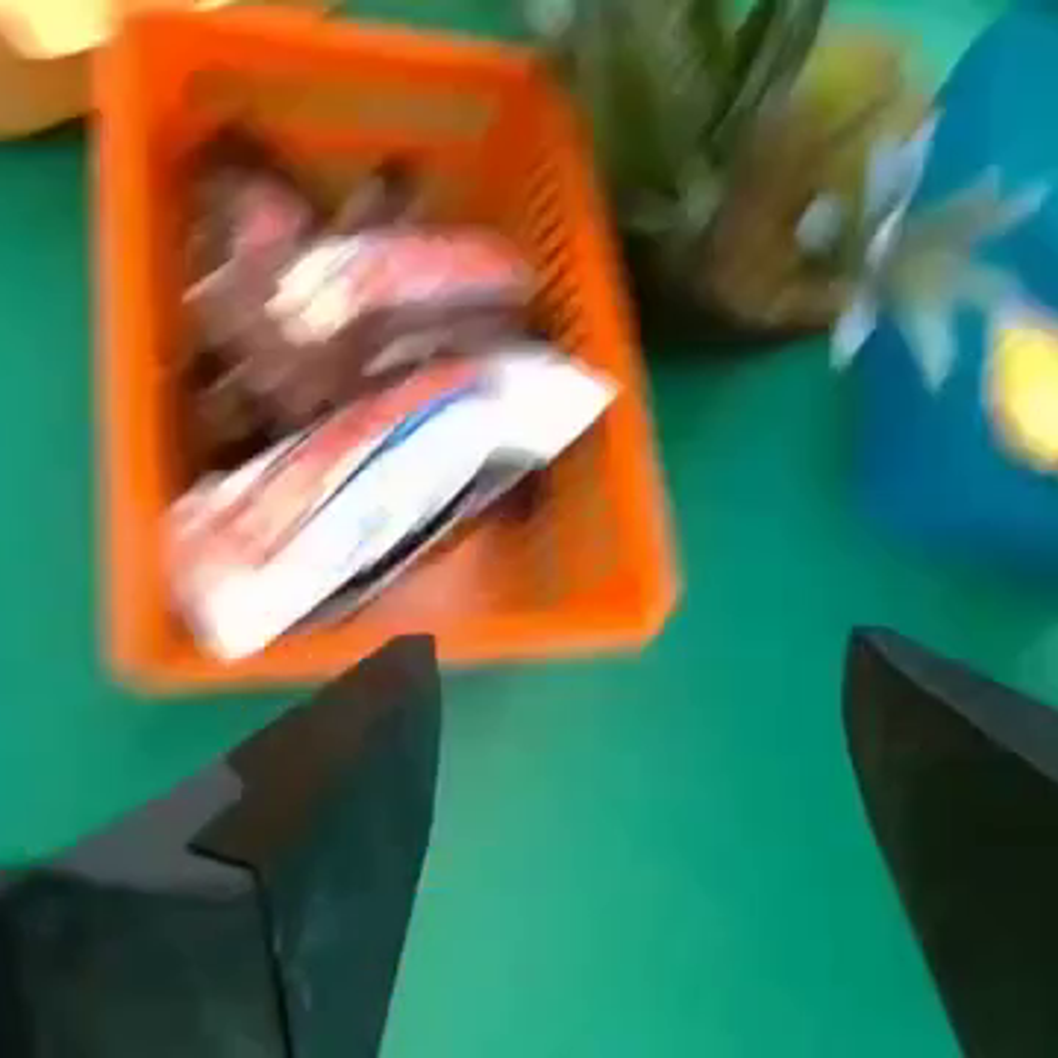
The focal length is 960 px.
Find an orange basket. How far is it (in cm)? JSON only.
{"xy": [551, 586], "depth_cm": 24.3}
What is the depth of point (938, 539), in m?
0.301
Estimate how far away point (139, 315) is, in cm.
19.2
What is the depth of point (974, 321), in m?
0.253
